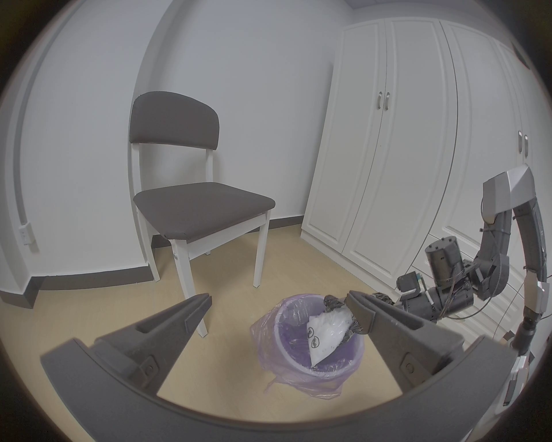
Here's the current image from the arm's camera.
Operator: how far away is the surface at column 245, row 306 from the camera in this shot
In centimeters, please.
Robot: around 58.2 centimeters
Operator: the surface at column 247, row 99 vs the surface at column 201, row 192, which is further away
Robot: the surface at column 247, row 99
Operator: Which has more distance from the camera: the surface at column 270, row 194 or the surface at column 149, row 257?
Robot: the surface at column 270, row 194
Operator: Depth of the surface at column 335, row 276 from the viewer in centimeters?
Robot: around 84.8 centimeters
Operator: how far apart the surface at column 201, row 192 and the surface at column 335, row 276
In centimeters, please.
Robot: around 84.5 centimeters
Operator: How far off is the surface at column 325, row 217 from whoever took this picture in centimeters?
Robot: around 100.7 centimeters
